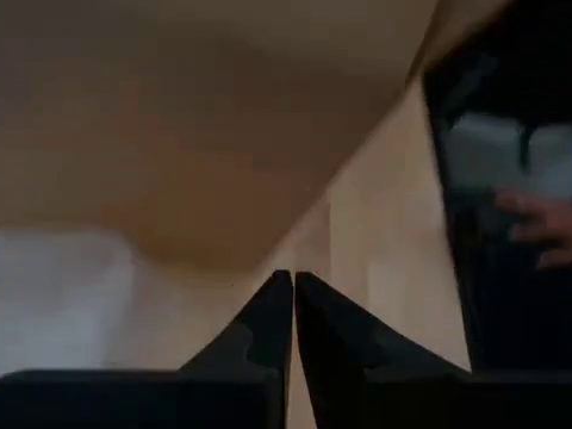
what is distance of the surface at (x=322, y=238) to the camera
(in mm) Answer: around 415 millimetres
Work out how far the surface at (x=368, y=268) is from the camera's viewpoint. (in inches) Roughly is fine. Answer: around 17 inches
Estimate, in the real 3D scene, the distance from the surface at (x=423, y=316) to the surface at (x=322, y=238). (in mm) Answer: around 135 millimetres
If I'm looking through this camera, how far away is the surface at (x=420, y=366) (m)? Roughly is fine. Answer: around 0.06 metres
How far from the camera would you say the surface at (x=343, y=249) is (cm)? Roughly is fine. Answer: around 42 centimetres
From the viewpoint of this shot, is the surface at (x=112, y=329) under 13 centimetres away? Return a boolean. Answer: false
